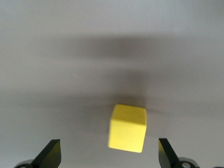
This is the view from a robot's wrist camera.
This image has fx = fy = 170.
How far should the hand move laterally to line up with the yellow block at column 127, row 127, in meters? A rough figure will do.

right: 0.02 m

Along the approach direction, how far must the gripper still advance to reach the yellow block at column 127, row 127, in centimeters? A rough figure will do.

7 cm

